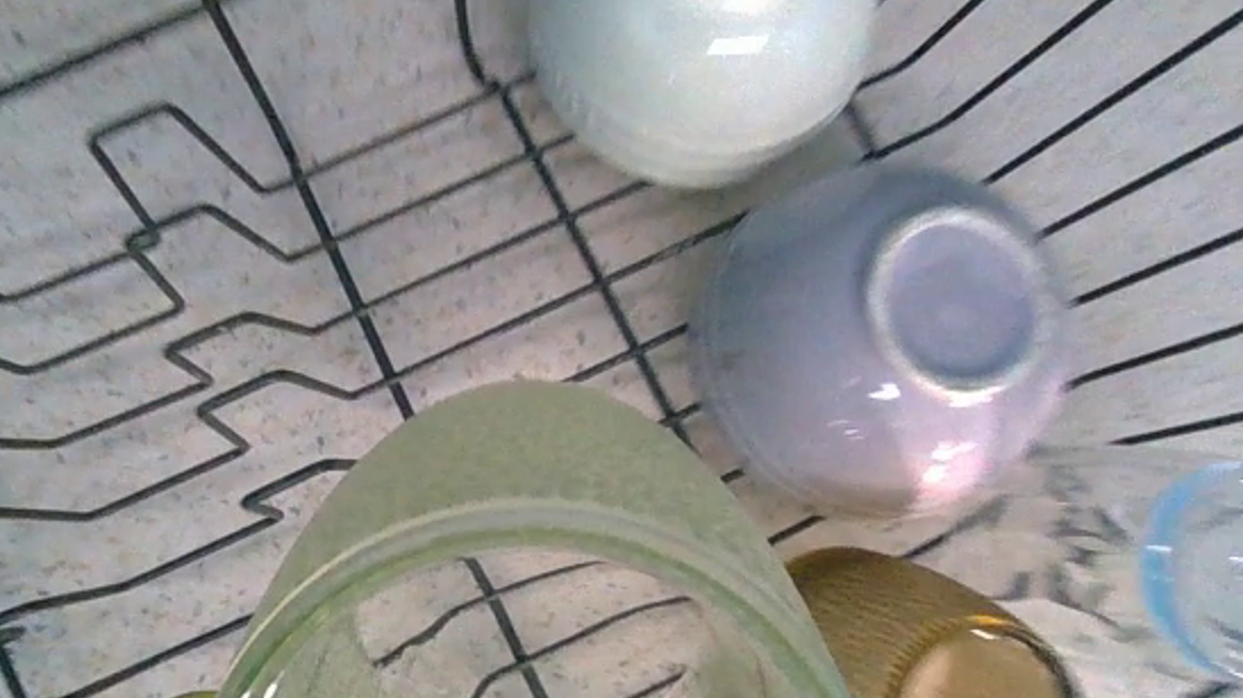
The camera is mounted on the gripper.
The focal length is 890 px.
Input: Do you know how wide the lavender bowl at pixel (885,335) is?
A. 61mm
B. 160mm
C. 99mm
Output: C.
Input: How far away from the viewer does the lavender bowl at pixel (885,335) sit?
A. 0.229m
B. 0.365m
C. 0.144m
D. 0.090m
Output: A.
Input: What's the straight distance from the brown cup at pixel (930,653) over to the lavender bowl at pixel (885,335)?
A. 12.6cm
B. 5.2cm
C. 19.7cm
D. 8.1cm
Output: D.
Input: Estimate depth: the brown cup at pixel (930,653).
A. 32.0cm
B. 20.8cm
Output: B.
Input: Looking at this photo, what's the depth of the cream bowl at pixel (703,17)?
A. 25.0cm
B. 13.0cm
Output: A.
